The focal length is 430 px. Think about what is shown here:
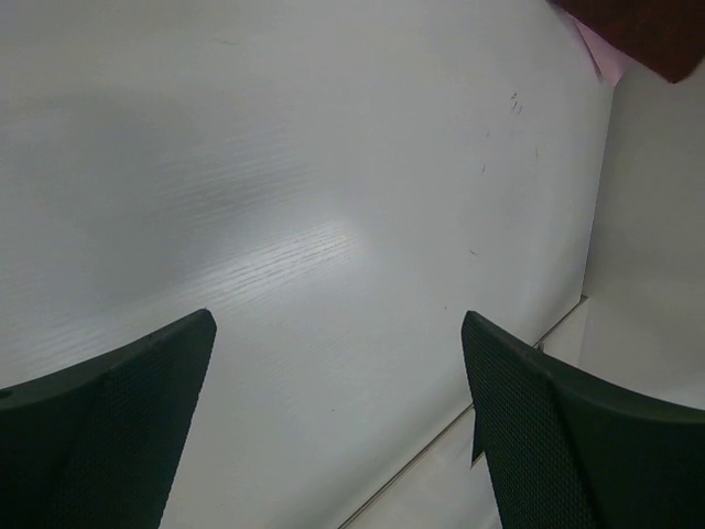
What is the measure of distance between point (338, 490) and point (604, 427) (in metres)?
0.45

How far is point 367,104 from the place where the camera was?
1.096ft

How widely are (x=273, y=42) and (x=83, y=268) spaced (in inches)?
6.90

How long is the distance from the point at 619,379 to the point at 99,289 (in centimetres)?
94.2

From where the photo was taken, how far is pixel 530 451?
0.297 ft

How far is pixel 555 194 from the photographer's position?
2.015ft

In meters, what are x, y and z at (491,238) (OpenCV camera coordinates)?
(0.169, -0.036, 0.525)

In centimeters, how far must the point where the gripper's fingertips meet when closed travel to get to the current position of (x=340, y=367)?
26.3

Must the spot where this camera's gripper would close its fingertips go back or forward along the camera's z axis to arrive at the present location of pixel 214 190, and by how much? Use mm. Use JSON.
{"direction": "forward", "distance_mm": 121}

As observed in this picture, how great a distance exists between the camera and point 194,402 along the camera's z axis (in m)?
0.13

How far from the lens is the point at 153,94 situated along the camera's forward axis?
0.761ft

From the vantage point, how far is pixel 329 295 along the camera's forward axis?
366 millimetres

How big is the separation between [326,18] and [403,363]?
13.19 inches

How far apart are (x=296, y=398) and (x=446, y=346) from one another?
223 millimetres

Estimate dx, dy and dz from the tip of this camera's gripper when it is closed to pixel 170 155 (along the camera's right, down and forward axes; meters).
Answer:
(-0.098, -0.081, 0.097)

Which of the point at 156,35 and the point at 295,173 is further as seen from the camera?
the point at 295,173

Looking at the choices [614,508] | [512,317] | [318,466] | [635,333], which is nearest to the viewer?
[614,508]

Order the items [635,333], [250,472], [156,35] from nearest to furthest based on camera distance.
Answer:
[156,35] → [250,472] → [635,333]

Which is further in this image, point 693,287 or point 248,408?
point 693,287

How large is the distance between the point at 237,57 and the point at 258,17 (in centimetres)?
2.8

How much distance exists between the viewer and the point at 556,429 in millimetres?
78

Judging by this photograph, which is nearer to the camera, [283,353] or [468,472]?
[283,353]

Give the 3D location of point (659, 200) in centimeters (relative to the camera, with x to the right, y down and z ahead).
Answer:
(49.2, -11.0, 68.7)

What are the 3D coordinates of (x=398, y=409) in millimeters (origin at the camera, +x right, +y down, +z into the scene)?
(52, 159, 489)

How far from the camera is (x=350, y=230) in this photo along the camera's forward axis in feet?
1.18

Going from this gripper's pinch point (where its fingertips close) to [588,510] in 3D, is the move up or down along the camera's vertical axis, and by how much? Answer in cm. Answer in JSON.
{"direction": "down", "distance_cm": 2.3}

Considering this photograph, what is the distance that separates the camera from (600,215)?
29.97 inches
